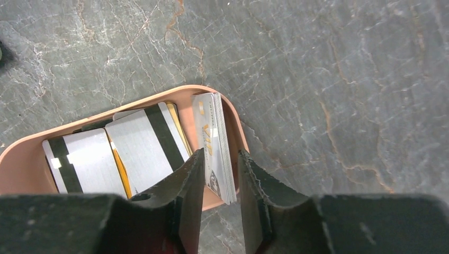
Tell me the along-axis distance from the gripper's tips to the card holder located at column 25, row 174. (Unit: mm) No need to be exact.
6mm.
Side offset from my fingertips to the card holder?
(A) right by 160mm
(B) left by 160mm
(B) left by 160mm
